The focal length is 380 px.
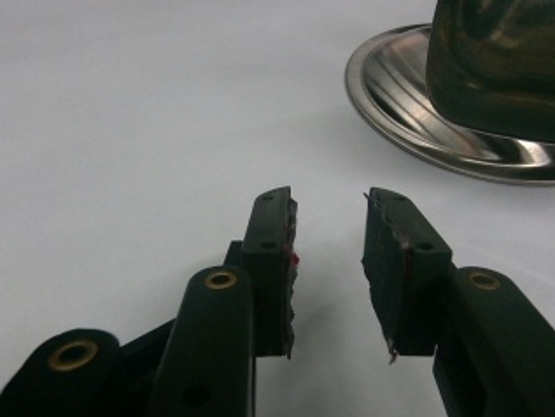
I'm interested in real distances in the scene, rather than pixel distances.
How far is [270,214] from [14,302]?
9.1cm

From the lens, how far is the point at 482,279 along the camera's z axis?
0.07 metres

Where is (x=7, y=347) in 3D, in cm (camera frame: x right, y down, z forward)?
(-7.7, 4.0, 11.1)

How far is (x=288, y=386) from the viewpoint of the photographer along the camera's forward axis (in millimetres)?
104

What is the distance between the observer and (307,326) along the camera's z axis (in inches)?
4.51

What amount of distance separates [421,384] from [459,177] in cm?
8.9

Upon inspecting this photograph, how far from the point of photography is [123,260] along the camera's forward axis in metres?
0.13

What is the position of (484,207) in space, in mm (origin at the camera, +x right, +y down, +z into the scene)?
(81, 0, 144)

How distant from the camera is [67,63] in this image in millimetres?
215

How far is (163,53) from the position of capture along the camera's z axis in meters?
0.22

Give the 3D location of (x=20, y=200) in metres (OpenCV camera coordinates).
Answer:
(-0.099, -0.003, 0.148)

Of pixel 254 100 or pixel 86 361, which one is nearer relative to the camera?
pixel 86 361

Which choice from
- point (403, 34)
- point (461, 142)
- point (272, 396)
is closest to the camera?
point (272, 396)

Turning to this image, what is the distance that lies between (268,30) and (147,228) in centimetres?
16.4

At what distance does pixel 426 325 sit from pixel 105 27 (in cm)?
26.2

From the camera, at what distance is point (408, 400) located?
0.329 ft

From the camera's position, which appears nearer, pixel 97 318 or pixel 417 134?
pixel 97 318

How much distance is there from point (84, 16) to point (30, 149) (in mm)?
137

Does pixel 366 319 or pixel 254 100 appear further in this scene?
pixel 254 100

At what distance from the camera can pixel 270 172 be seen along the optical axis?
0.16 meters

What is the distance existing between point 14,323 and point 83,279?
0.02 m

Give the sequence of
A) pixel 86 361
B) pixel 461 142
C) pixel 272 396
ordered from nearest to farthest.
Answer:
1. pixel 86 361
2. pixel 272 396
3. pixel 461 142

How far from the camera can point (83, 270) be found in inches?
5.03
